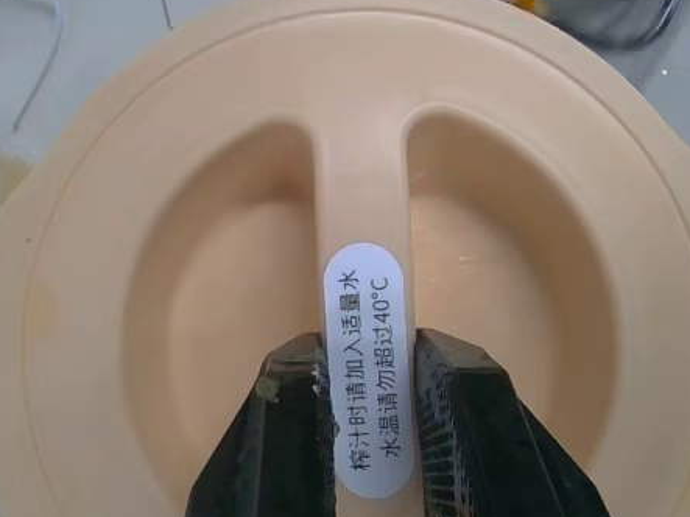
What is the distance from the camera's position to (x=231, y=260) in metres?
0.120

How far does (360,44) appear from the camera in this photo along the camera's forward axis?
0.117m

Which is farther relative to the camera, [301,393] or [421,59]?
[421,59]

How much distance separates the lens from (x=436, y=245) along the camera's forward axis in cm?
12.1

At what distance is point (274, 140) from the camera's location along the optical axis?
0.115 metres

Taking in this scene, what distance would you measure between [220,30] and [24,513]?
0.306 feet

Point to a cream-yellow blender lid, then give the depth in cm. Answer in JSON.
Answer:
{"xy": [340, 302], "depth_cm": 10.1}

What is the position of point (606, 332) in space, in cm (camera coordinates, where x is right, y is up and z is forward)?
(4.5, -1.3, 10.8)

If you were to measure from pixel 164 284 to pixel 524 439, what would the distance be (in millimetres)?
72

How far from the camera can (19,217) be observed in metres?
0.108

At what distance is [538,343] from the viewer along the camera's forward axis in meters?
0.116

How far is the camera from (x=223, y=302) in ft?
0.389

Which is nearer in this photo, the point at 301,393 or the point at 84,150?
the point at 301,393

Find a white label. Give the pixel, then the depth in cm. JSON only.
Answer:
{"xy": [368, 372], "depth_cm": 9.9}

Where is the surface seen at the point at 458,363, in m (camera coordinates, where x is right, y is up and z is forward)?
(0.015, -0.014, 0.082)

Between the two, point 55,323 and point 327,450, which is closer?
point 327,450

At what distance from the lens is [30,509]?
0.098m

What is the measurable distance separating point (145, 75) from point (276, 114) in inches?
1.04

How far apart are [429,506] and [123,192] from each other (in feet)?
0.244
